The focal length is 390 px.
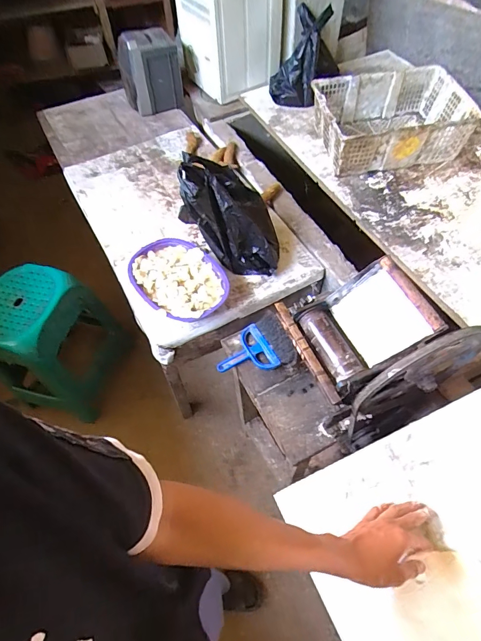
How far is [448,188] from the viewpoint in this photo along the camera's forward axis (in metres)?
1.271

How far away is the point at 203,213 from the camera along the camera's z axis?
982mm

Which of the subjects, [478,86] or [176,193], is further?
[478,86]

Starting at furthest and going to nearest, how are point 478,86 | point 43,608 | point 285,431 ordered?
point 478,86 → point 285,431 → point 43,608

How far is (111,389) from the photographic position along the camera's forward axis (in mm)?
1616

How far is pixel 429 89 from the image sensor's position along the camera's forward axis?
141.7cm

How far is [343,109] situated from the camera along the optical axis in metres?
1.453

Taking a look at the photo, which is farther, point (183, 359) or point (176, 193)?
point (176, 193)

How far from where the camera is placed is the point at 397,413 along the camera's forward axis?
0.930 meters

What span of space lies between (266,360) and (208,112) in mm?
1289

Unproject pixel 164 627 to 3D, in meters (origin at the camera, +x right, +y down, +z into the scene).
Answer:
(-0.071, 0.287, 0.363)

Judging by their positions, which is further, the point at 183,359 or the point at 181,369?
the point at 181,369

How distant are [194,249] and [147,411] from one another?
76.2 centimetres

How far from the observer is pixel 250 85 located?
1.629 meters

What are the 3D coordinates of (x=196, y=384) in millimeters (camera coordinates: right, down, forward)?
(-179, 265, 1596)

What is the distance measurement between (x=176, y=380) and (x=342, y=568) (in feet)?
2.772

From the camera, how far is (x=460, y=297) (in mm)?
1038

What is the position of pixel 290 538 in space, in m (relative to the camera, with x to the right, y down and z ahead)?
(0.054, 0.235, 0.419)

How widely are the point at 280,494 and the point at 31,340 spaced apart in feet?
2.995

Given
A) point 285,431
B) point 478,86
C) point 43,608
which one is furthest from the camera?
point 478,86

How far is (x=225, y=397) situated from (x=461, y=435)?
3.508 feet

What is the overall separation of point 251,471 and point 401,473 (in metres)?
0.883

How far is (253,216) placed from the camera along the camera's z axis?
107.5 cm
